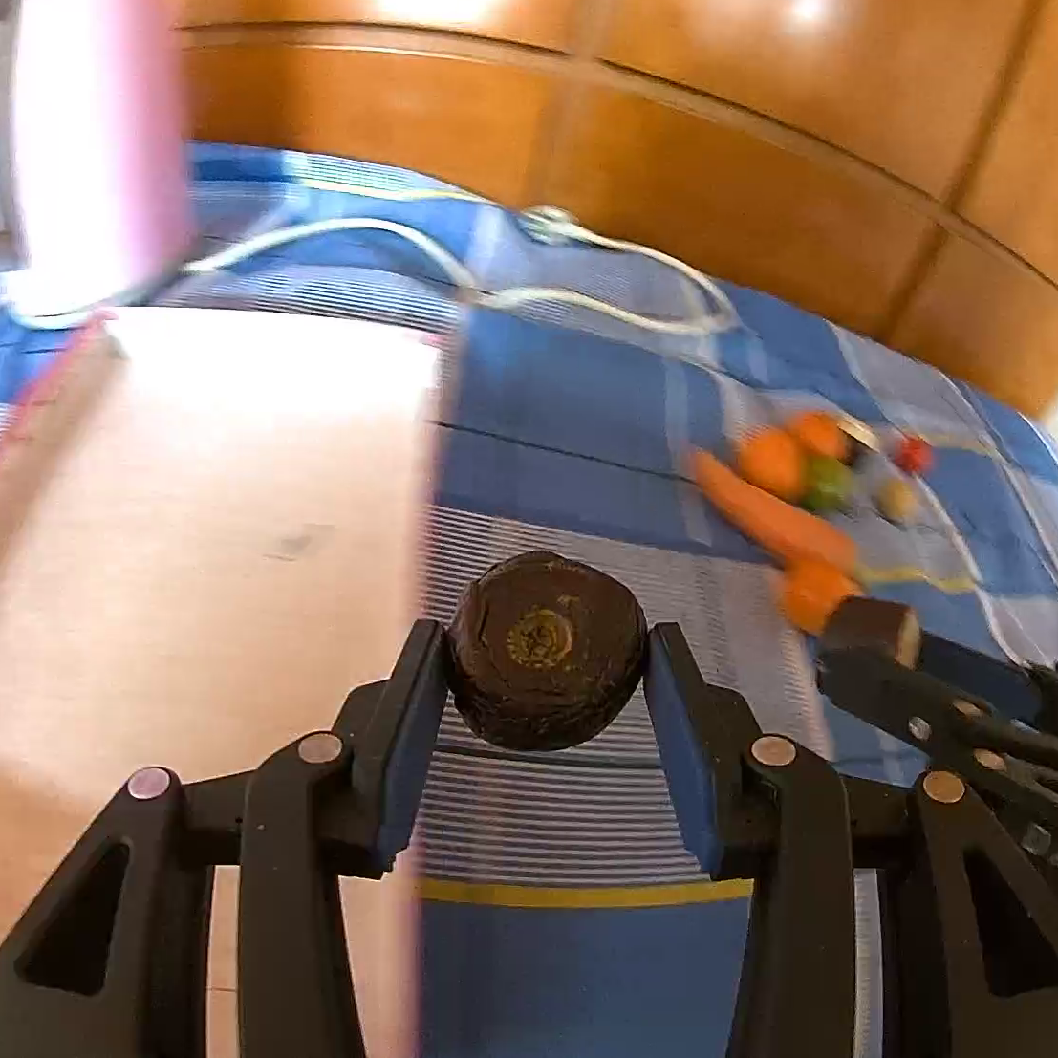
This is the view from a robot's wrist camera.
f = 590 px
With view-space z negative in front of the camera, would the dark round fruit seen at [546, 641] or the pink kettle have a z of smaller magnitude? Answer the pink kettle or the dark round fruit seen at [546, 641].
the dark round fruit
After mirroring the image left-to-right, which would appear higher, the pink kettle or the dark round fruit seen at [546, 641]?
the pink kettle
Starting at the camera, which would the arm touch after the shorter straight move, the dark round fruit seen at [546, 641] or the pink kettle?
the dark round fruit
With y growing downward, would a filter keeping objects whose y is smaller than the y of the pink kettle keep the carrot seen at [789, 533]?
no
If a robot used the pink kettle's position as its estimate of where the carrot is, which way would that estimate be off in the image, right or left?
left
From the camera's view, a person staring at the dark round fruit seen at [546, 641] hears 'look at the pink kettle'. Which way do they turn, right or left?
left
